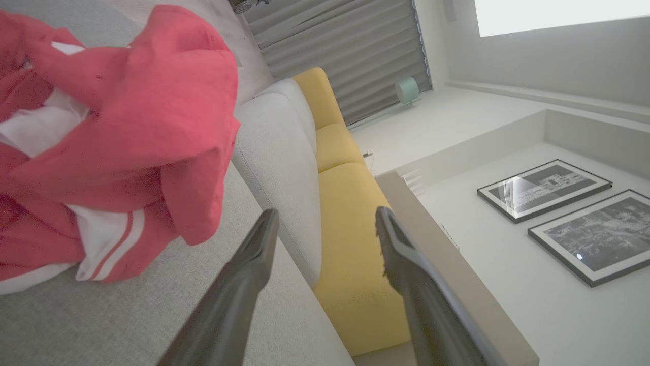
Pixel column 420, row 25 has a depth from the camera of 328.1 cm.
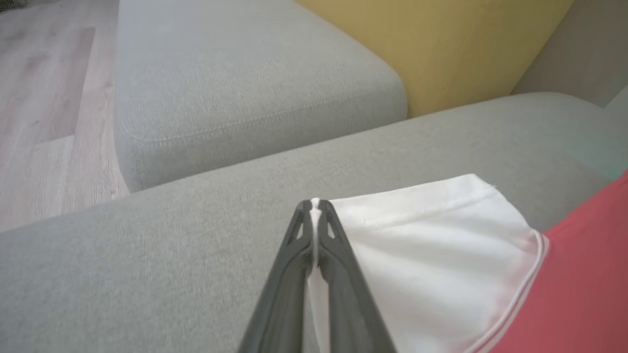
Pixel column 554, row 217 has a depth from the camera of 22.2 cm.
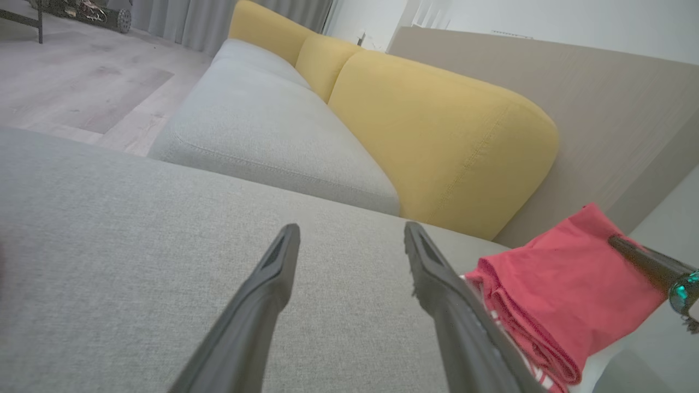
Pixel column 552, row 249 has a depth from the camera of 32.5 cm.
